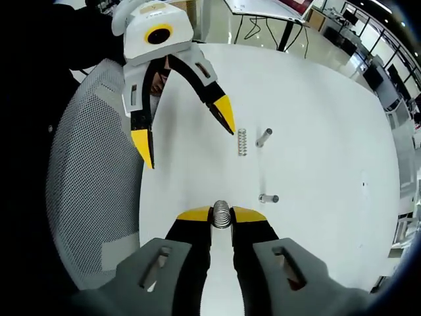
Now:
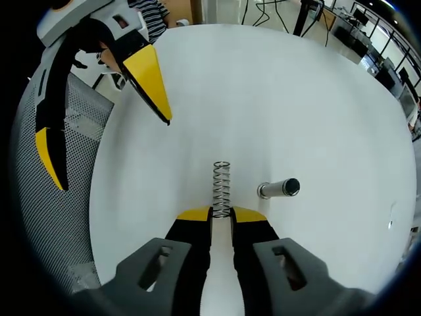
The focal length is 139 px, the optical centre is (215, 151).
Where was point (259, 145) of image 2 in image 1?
[252, 126]
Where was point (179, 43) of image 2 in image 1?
hidden
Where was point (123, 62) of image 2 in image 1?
moved
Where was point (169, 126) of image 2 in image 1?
[203, 117]
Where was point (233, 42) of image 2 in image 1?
[233, 62]
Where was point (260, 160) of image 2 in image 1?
[253, 133]
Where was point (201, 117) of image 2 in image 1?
hidden
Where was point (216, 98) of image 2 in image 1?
hidden
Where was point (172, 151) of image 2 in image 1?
[207, 129]
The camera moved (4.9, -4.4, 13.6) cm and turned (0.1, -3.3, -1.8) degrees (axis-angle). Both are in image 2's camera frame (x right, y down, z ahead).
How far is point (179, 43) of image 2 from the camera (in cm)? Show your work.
Same point in image 1: hidden, so can't triangulate
Depth by eye ≈ 23.3 cm
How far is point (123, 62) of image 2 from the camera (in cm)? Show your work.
Same point in image 1: it moved, so can't triangulate
Depth by eye ≈ 5.3 cm
